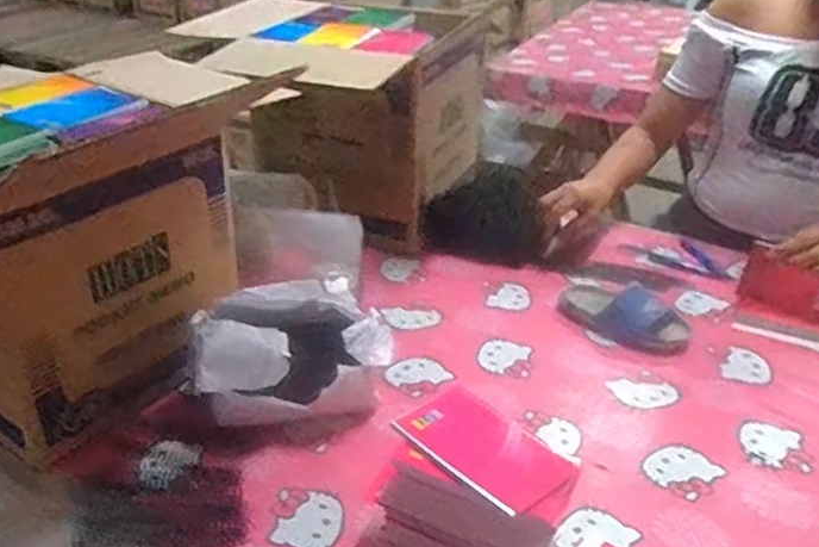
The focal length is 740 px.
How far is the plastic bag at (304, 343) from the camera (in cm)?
82.4
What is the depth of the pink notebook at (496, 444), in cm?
59.2
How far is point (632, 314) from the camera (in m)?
0.97
